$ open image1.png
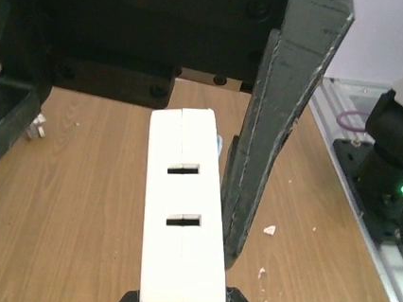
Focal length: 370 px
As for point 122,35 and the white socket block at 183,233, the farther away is point 122,35.
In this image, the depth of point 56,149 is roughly 505 mm.
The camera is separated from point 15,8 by 118 mm.
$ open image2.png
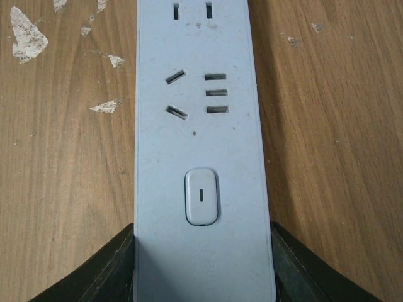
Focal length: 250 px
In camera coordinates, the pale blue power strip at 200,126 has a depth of 86 mm.
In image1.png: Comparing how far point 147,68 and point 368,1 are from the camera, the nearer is point 147,68.
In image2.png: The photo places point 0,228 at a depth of 105 mm.
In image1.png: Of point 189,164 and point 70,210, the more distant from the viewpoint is point 70,210.
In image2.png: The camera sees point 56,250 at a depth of 103 mm.
